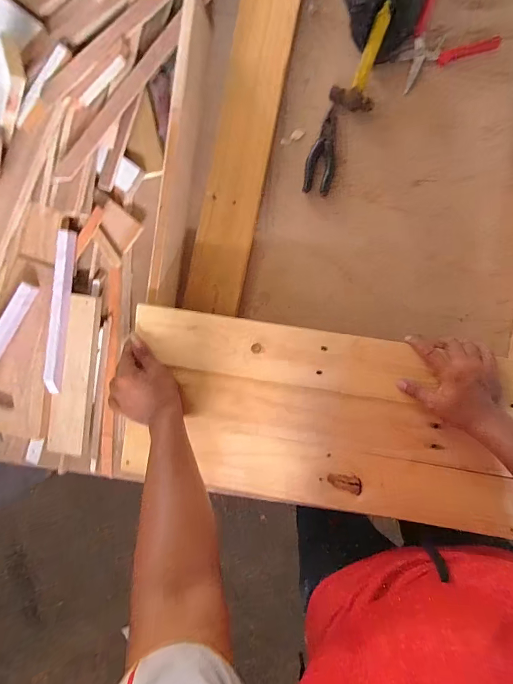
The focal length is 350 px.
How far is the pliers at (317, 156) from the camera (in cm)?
62.8
